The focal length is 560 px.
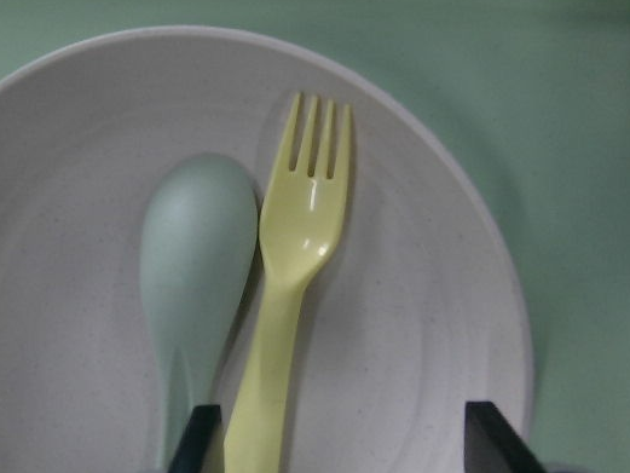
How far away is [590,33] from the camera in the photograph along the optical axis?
0.173 m

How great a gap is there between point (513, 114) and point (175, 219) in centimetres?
11.0

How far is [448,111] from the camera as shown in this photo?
17.7 cm

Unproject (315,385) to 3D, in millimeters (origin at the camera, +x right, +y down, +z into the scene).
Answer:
(0, 48, 182)

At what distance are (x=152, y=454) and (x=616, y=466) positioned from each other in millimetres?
150

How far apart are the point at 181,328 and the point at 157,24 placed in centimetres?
9.8

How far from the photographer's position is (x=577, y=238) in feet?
0.584

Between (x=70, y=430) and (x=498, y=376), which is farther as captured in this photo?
(x=70, y=430)

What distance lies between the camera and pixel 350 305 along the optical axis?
7.09 inches

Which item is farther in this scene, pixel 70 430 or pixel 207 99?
pixel 70 430

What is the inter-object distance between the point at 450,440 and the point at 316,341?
0.050 metres

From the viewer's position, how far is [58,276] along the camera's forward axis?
0.184 metres

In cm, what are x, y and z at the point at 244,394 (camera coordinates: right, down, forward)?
(-2.3, 5.1, 18.1)

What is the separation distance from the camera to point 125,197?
0.180 meters

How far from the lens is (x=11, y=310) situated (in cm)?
18.3

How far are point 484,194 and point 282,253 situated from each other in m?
0.066

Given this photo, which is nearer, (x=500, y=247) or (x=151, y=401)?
(x=500, y=247)

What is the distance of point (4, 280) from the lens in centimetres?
18.0

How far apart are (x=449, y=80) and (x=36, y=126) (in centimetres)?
12.6

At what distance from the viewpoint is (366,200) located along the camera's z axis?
6.86 inches

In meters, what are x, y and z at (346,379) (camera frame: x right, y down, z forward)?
(0.010, 0.046, 0.182)
